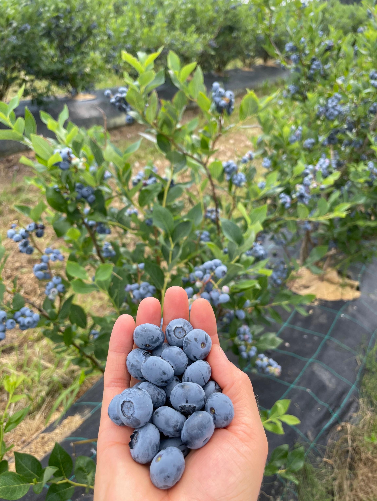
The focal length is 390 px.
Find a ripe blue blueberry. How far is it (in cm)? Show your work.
Position in the image: (167, 468)
Endpoints: (157, 487), (176, 448)
Size in pixels = √((176 - 157)² + (487 - 448)²) = 43 px
True size ≈ 1.9 cm
Distance = focal length · true size / size in pixels = 390 · 1.9 / 43 = 17.2 cm
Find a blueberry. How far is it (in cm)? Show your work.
Position in the image: (144, 443)
Endpoints: (139, 462), (151, 423)
Size in pixels = √((151 - 139)² + (462 - 423)²) = 41 px
True size ≈ 1.9 cm
Distance = focal length · true size / size in pixels = 390 · 1.9 / 41 = 18.1 cm
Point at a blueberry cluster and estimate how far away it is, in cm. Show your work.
Position in the image: (169, 399)
Endpoints: (163, 488), (175, 319)
Size in pixels = √((175 - 163)² + (488 - 319)²) = 169 px
True size ≈ 8.2 cm
Distance = focal length · true size / size in pixels = 390 · 8.2 / 169 = 18.9 cm
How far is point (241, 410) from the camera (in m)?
0.20
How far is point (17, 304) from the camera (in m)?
0.25
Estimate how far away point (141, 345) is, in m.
0.21
